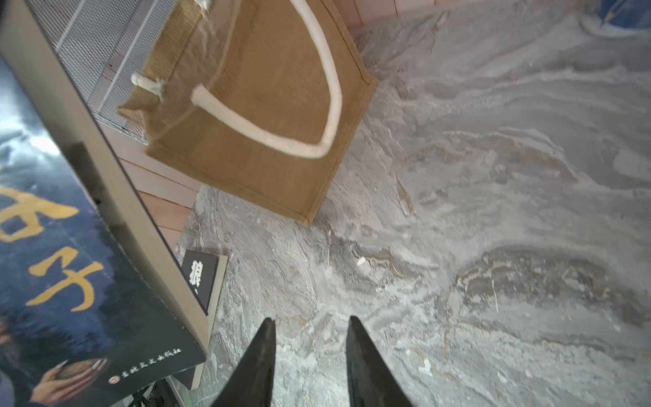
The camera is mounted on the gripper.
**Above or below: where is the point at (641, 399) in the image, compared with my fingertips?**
Below.

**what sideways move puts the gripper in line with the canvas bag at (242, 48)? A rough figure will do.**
7 centimeters left.

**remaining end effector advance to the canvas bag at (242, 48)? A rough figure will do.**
~18 centimeters.

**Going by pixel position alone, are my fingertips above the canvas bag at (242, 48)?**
No.

